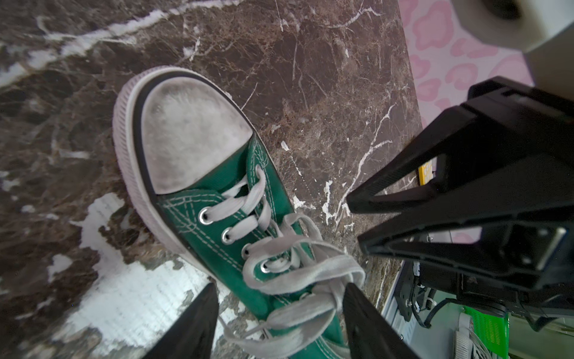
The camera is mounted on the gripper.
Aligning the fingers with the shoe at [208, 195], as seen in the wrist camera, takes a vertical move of 3.2 cm up.
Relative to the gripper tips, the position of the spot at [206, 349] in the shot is lower.
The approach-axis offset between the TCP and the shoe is 3.2 cm.
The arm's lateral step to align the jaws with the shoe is 3.7 cm left.
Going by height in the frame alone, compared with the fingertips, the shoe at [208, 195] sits higher.
